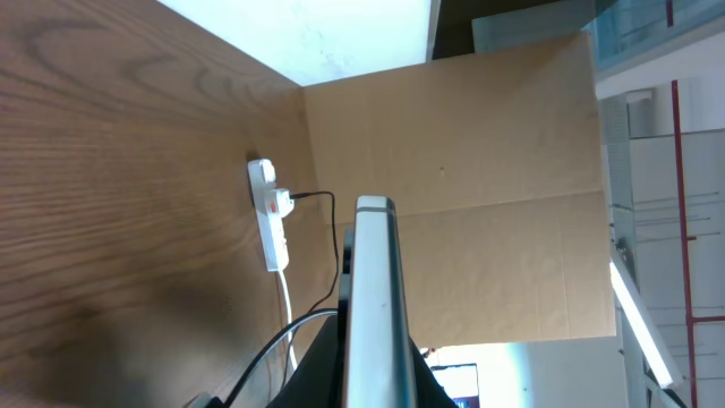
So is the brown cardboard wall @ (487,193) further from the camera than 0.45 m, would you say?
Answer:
Yep
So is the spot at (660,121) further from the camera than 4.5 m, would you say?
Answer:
Nope
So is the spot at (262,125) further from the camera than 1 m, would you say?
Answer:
Nope
